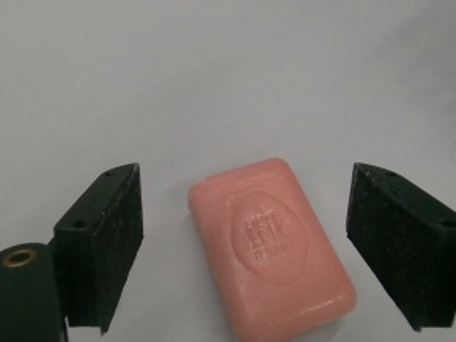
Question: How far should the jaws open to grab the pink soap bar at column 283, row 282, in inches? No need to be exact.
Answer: ~2 inches

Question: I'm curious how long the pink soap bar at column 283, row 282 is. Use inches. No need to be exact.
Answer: ~3 inches

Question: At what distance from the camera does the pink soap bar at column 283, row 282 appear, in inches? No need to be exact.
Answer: ~5 inches

